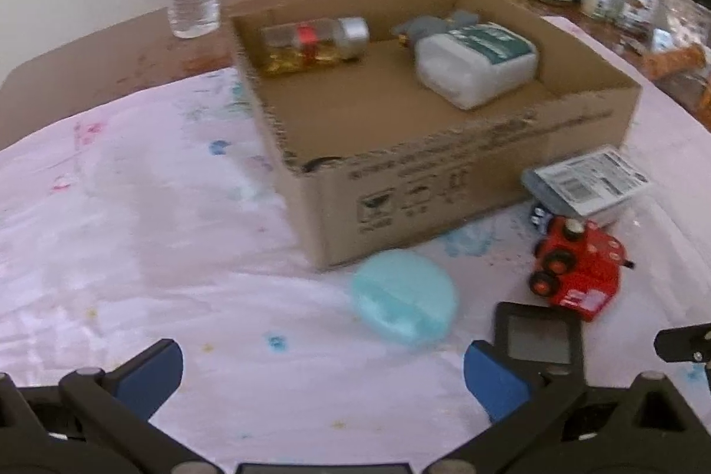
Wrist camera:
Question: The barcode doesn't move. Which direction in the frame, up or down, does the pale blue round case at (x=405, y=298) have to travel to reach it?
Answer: Up

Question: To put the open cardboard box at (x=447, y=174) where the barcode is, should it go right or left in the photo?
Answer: Right

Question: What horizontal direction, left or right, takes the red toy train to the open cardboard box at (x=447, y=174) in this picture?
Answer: Left

